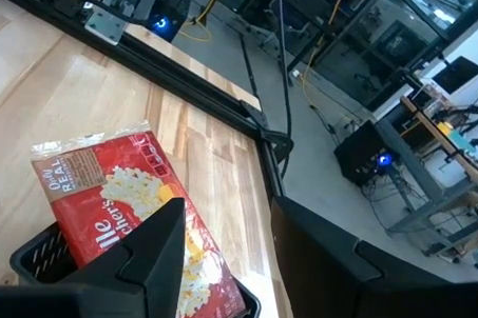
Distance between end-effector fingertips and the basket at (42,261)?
My estimate: 16.0 cm.
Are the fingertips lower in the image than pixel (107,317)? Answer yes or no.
No.
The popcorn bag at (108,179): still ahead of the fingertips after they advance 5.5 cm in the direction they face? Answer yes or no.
yes
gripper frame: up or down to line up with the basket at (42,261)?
For pointing at the basket at (42,261), the required vertical shift in the gripper's frame is down.
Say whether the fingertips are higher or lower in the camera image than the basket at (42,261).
In the camera image, the fingertips appear higher than the basket at (42,261).
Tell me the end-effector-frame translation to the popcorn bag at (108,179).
It's 7.8 cm left, 4.1 cm down and 12.2 cm forward.
